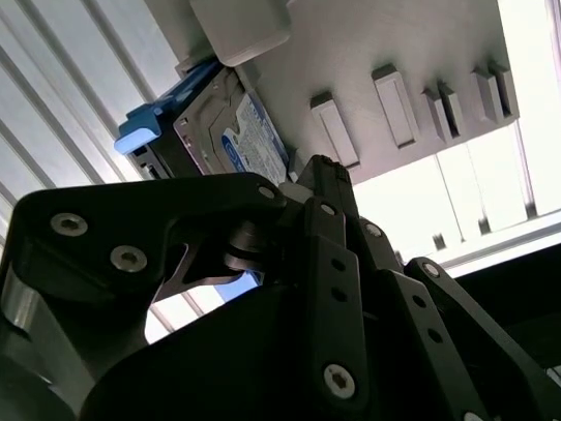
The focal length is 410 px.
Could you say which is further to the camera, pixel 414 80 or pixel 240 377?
pixel 414 80

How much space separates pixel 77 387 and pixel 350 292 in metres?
0.053

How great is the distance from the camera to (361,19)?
0.264 metres

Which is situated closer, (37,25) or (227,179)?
(227,179)

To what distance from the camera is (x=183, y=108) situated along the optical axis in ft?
0.548

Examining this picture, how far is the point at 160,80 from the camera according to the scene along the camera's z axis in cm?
29.8

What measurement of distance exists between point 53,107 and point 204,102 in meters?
0.188

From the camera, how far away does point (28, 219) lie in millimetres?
75

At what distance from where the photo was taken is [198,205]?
0.097 metres

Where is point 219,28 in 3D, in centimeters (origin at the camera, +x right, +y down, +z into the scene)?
(-2.1, -6.4, 14.4)

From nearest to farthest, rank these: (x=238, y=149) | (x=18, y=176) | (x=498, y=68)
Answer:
1. (x=238, y=149)
2. (x=498, y=68)
3. (x=18, y=176)

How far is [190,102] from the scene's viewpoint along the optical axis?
0.568ft

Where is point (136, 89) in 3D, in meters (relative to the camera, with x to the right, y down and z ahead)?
(-0.106, -0.089, 0.302)

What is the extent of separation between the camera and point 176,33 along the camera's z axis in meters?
0.277

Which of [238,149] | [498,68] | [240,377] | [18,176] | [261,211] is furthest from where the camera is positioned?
[18,176]

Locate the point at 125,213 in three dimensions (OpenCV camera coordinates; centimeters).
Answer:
(-3.2, 0.1, 8.6)

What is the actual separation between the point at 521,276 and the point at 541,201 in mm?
809

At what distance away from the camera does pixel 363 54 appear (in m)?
0.274

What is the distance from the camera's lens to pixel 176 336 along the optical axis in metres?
0.070

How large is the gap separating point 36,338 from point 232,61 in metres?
0.112

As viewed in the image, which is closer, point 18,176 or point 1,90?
point 1,90

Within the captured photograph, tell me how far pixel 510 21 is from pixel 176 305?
0.368 m

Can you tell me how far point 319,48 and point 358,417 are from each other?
25.6cm
